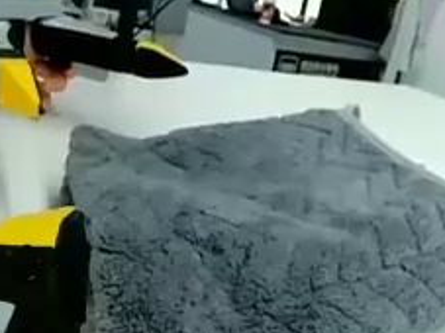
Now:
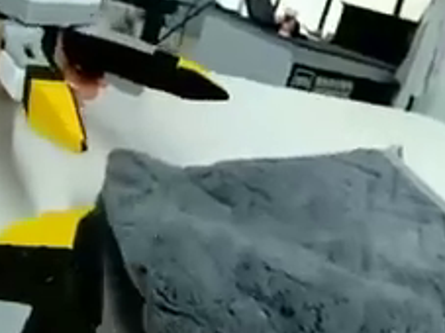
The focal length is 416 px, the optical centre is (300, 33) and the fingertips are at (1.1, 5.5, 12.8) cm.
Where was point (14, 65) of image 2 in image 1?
out of view
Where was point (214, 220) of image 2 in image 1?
[164, 179]
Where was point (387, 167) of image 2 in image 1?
[339, 124]
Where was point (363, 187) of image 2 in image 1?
[314, 143]
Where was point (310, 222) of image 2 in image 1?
[256, 175]
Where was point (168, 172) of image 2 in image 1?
[127, 143]
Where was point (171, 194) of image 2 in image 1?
[128, 161]
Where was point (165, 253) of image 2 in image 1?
[108, 204]
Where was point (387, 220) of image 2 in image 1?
[335, 172]
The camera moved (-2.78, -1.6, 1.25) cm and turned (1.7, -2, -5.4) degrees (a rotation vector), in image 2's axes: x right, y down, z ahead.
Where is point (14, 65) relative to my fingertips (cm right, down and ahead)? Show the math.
Same point in image 1: out of view, so can't triangulate
Depth ≈ 19.6 cm
Right of the camera ≈ -16.4 cm
Down from the camera ≈ 1.9 cm
From the fingertips = (right, down, depth) - fingertips = (-16.4, 1.9, 19.6) - (1.1, 5.5, 12.8) = (-17.5, -3.6, 6.8) cm
Between the fingers? no
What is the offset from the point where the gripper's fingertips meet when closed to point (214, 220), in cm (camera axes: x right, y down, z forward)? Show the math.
Same point in image 1: (164, 179)
Lens distortion: too large to triangulate
Depth ≈ 17.8 cm
Right of the camera ≈ -4.1 cm
Down from the camera ≈ 8.8 cm
From the fingertips = (right, down, depth) - fingertips = (-4.1, 8.8, 17.8) - (1.1, 5.5, 12.8) = (-5.2, 3.3, 5.0) cm
Between the fingers? no
